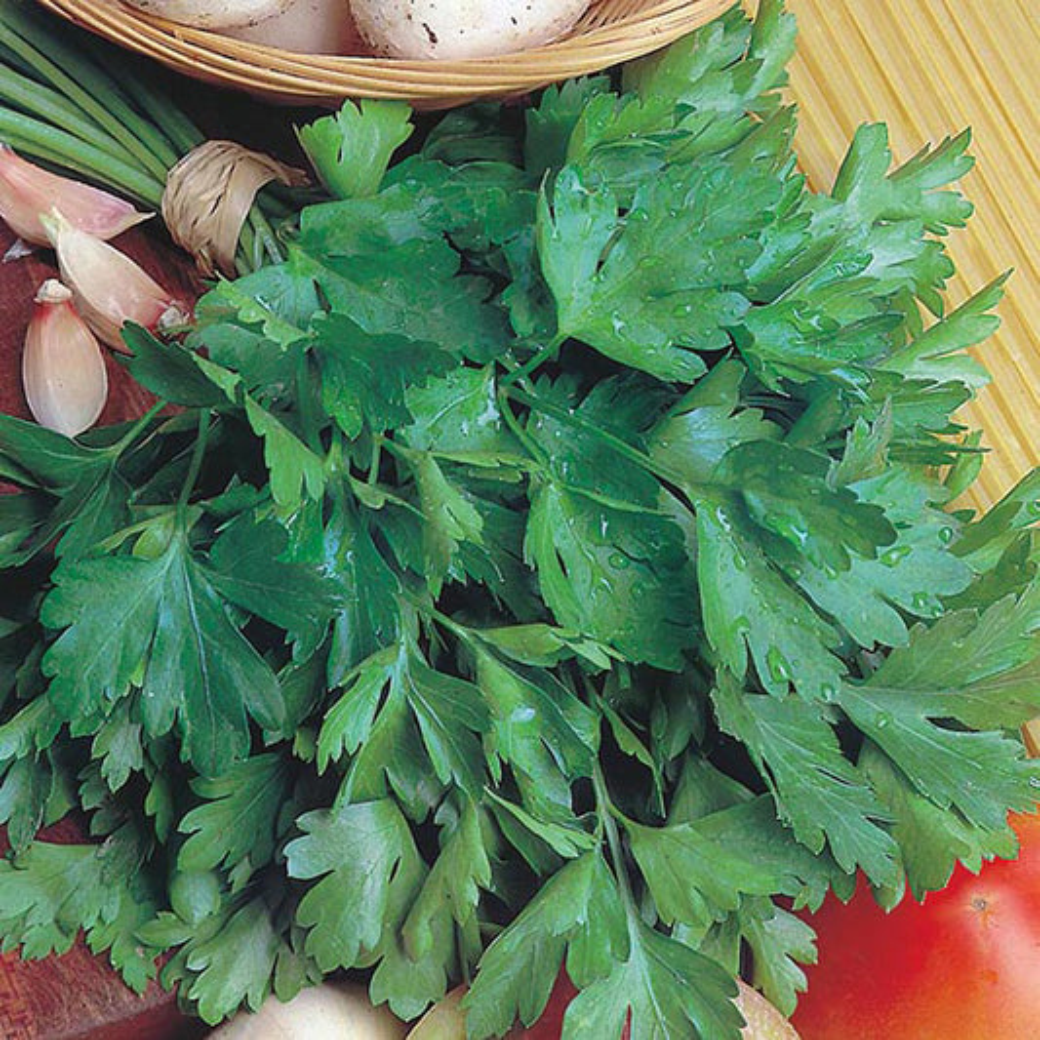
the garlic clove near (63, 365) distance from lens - 44.0 centimetres
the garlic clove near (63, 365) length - 3.1 centimetres
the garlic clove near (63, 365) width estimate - 1.6 centimetres
